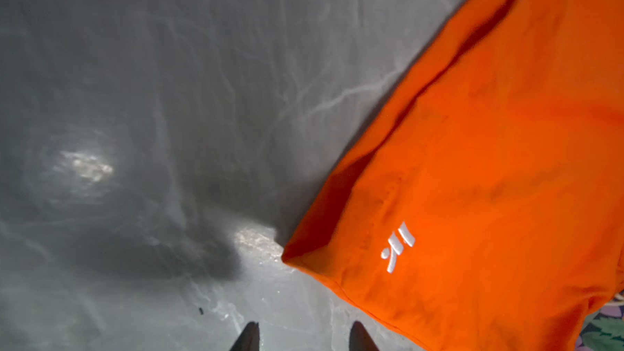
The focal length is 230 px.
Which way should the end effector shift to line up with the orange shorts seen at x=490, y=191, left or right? Right.
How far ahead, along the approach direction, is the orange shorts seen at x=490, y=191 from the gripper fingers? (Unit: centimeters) 7 centimeters.
